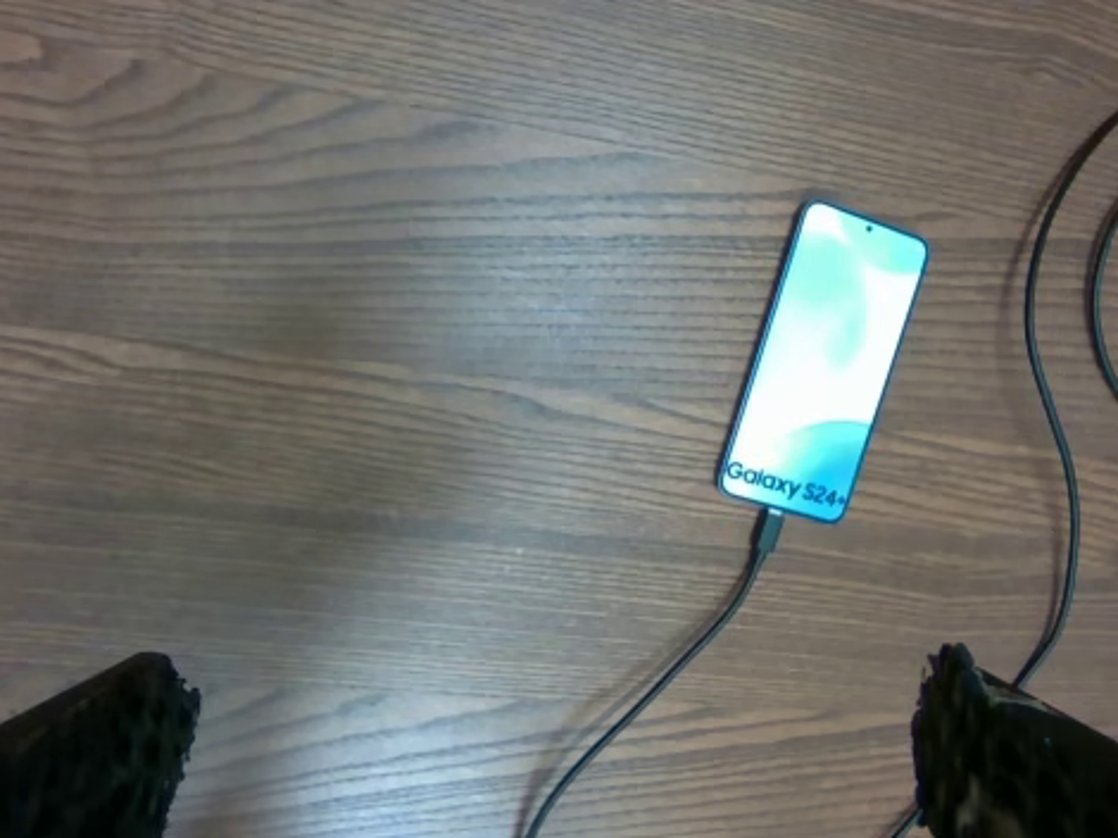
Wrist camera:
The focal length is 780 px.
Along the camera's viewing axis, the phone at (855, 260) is 398mm out.
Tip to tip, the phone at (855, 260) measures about 156mm.
